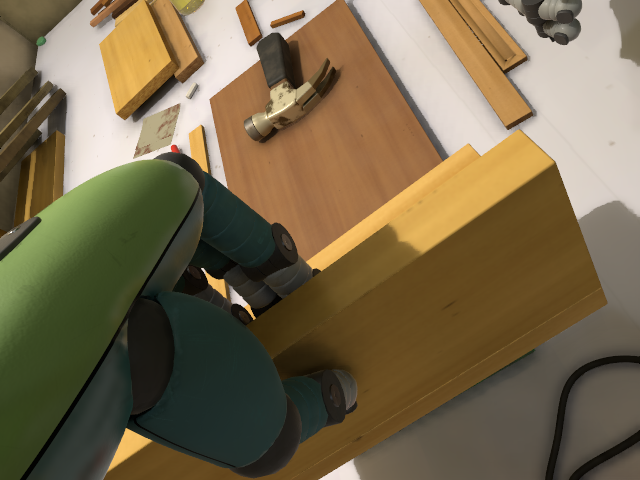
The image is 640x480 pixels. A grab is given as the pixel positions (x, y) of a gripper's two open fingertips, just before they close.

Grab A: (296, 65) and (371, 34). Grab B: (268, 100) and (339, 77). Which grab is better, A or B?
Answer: B

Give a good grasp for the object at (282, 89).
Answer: [[268, 92], [341, 63]]

